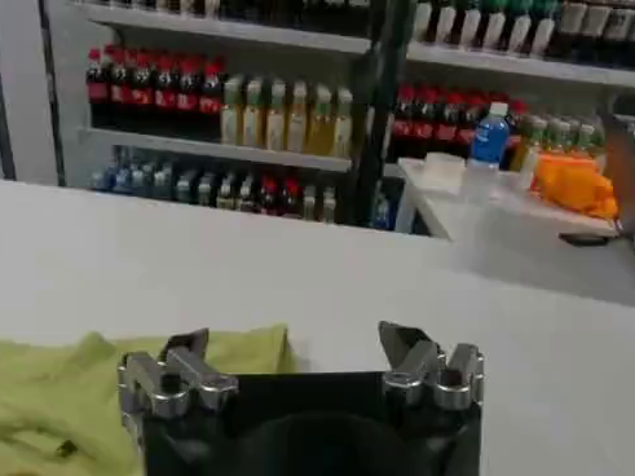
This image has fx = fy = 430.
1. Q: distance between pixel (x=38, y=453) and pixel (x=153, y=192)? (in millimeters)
1255 millimetres
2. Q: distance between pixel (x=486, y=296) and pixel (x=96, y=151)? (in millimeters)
1716 millimetres
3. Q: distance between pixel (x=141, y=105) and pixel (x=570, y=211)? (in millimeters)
1224 millimetres
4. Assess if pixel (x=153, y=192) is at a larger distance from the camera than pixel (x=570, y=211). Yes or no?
yes
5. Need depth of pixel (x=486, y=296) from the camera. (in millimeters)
567 millimetres
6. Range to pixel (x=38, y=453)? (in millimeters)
269 millimetres
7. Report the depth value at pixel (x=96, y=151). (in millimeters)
1755 millimetres
